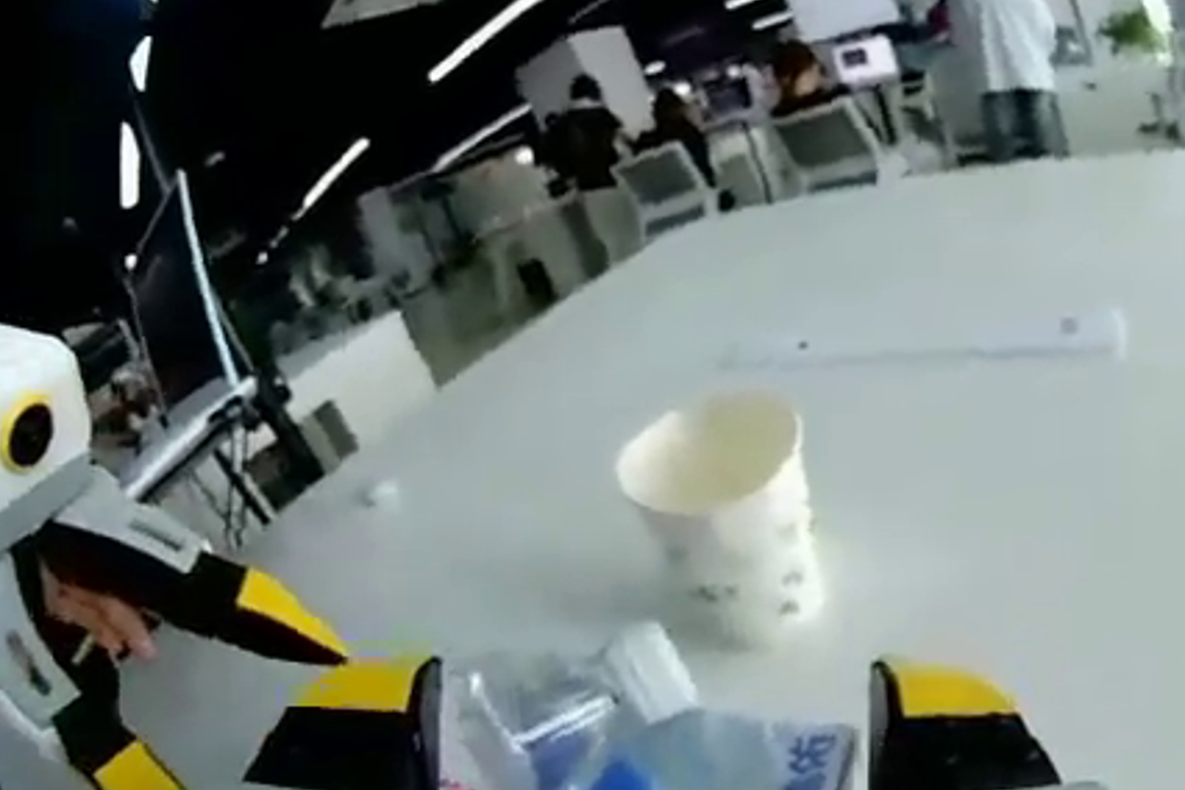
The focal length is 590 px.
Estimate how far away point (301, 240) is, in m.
4.479
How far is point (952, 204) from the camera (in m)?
0.623
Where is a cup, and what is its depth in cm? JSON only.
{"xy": [727, 516], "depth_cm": 17.3}
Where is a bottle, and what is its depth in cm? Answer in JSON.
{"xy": [541, 705], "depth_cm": 15.8}
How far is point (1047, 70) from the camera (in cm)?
180.0
